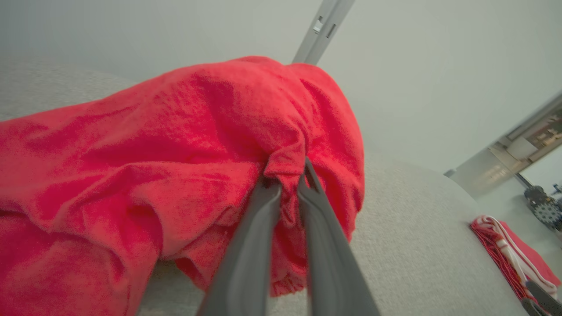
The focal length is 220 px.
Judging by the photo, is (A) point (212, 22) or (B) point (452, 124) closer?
(A) point (212, 22)

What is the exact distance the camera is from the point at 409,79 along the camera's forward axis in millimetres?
640

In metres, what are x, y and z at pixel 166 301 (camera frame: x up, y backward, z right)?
(-0.092, -0.128, -0.071)

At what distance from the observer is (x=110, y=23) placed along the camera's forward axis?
408mm

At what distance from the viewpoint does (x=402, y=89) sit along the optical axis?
0.664 m

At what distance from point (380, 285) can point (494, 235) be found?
30.3cm

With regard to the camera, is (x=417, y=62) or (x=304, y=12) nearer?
(x=304, y=12)

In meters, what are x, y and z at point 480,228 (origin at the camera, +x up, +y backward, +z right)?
(-0.133, -0.361, 0.348)

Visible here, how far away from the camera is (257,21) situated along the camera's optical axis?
0.457m

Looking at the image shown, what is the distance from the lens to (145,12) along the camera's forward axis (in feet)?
1.322

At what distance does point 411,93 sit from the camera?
2.234 ft

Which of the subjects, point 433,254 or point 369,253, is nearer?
point 369,253

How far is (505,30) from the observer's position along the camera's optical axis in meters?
0.557

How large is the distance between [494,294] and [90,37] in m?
0.832

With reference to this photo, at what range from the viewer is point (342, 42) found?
1.749 ft

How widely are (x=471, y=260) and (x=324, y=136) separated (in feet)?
1.194

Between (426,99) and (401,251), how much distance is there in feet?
2.103
